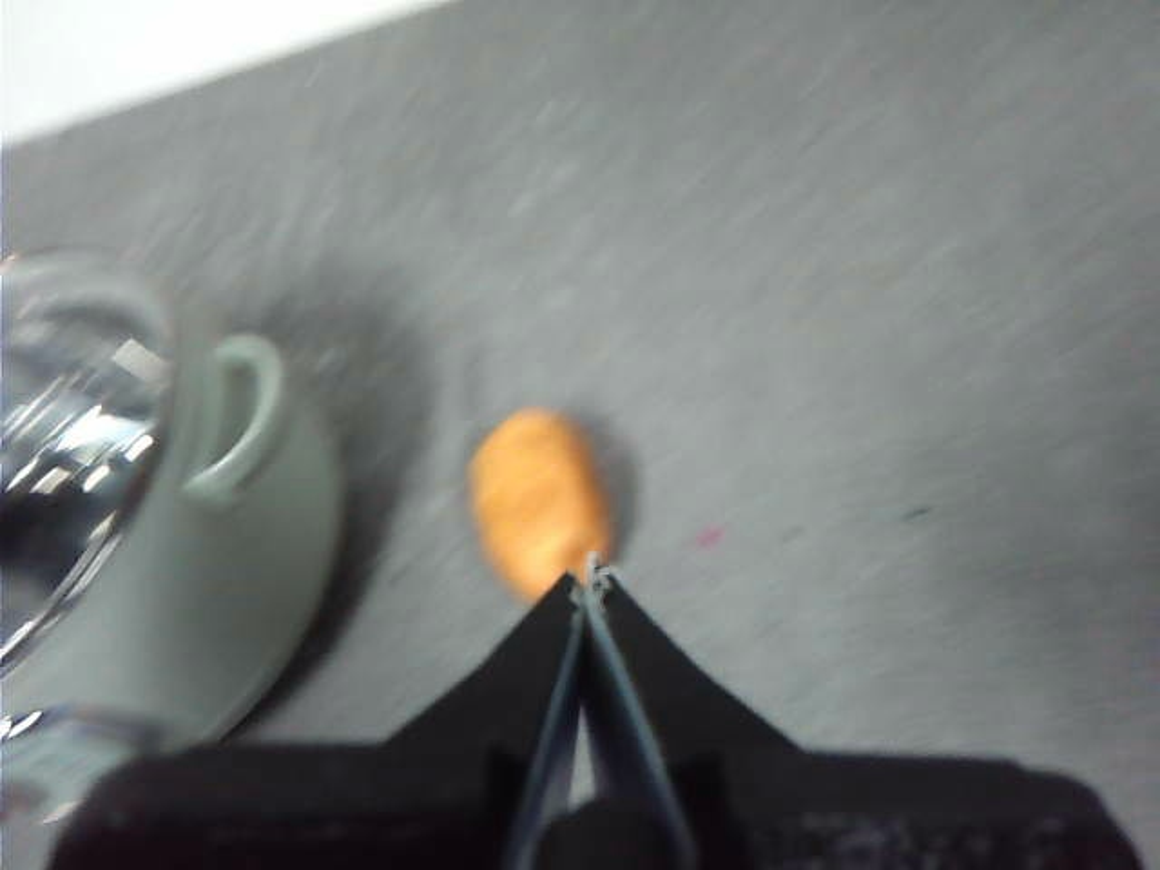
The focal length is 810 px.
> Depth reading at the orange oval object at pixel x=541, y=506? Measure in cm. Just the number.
35.1
